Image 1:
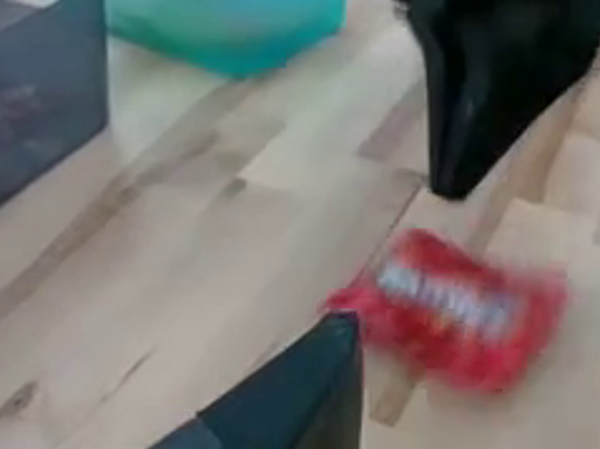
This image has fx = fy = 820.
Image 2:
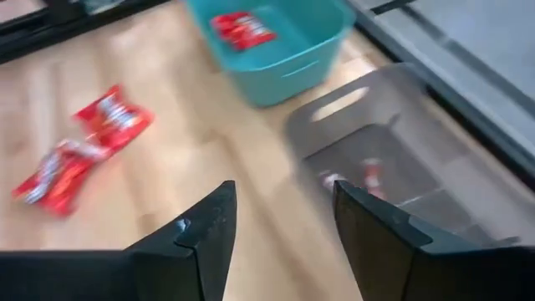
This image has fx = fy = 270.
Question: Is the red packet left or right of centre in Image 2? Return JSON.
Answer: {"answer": "left"}

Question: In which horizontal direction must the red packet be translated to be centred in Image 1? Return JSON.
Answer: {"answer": "left"}

